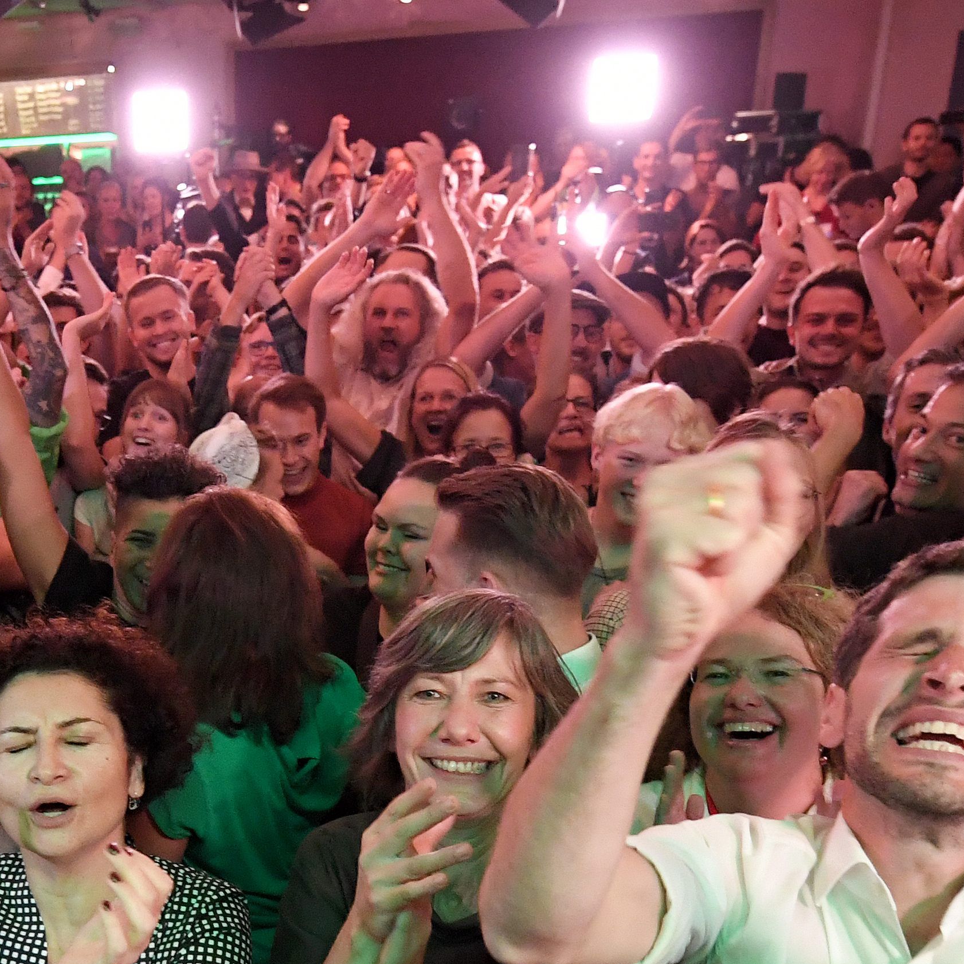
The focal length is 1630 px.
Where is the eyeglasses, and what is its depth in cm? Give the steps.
Position in the image: (755, 673)
Edge pixels: (694, 675), (826, 675)
Size in pixels = 826 − 694 = 132 px
Real size ≈ 14.4 cm
Distance from the camera = focal length × real size ÷ size in pixels = 1630 × 14.4 ÷ 132 = 177.8 cm
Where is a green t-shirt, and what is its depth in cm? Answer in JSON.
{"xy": [266, 799], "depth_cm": 188.8}
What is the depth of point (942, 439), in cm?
235.2
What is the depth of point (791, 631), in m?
1.807
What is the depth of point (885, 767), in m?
1.293
